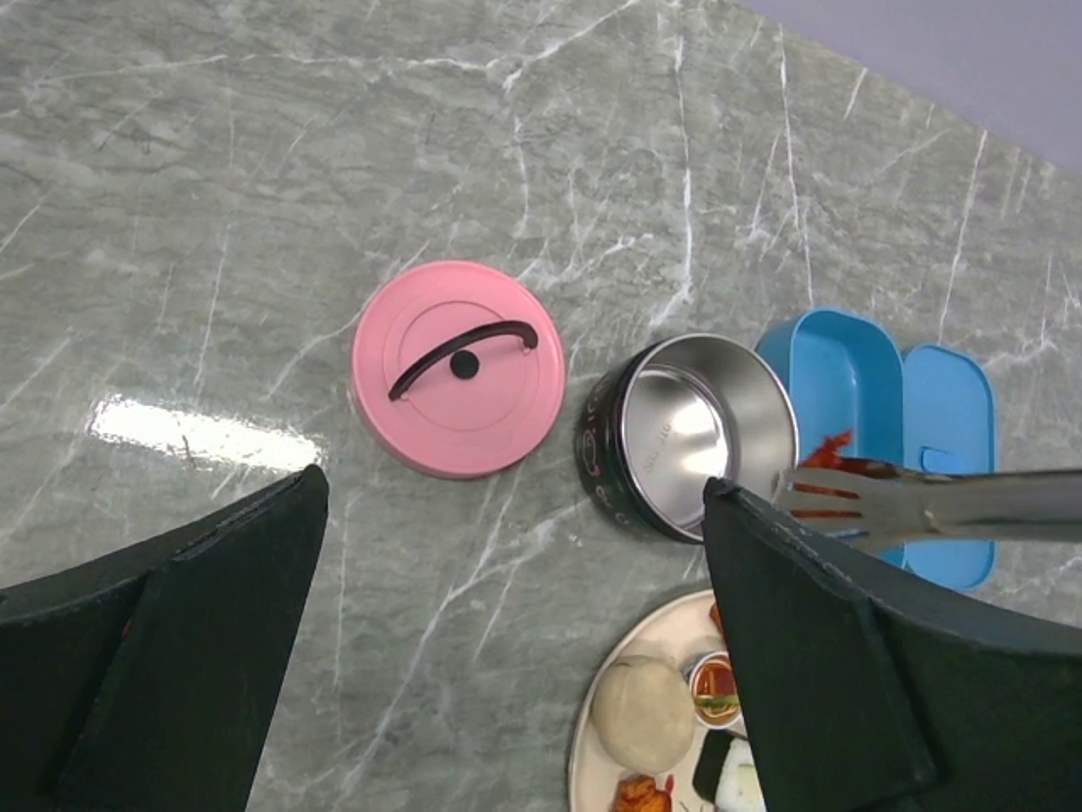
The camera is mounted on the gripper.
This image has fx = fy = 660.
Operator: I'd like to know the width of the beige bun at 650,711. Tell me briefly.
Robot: The beige bun at 650,711: about 57 millimetres.
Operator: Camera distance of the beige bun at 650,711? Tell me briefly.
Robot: About 347 millimetres from the camera.
